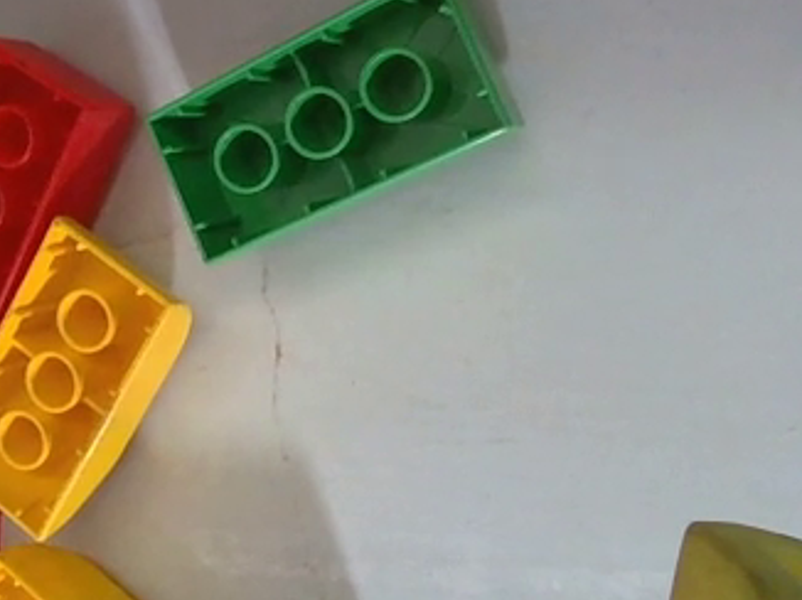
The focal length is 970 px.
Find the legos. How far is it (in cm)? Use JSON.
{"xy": [330, 114], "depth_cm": 18.1}
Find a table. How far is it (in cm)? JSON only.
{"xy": [717, 1], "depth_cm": 17.1}
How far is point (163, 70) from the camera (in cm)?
21.0
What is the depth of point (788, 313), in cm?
17.2
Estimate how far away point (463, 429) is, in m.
0.195
